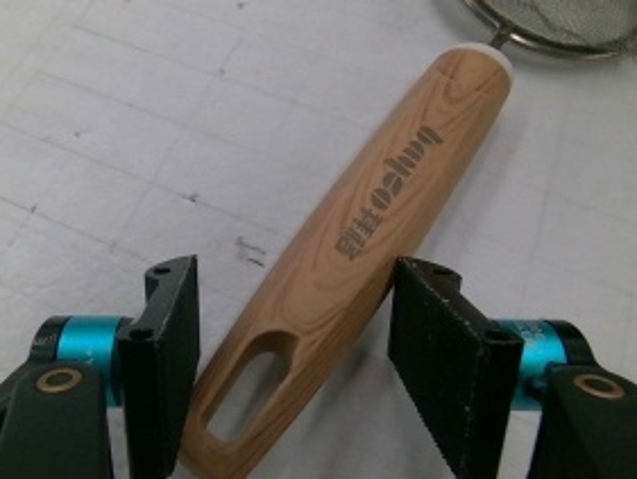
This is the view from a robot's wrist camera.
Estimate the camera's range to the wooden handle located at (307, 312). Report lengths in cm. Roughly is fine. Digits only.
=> 10
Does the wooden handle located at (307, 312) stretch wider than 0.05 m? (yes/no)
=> no
